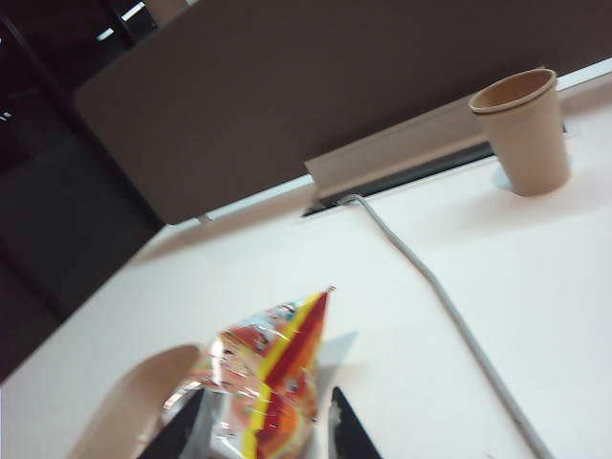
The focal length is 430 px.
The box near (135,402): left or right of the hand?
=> Left.
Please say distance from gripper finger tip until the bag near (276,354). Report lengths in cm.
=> 23.0 cm.
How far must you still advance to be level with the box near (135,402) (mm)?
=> 202 mm.
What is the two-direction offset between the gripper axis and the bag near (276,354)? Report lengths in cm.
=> 2.0 cm left; 16.3 cm down.
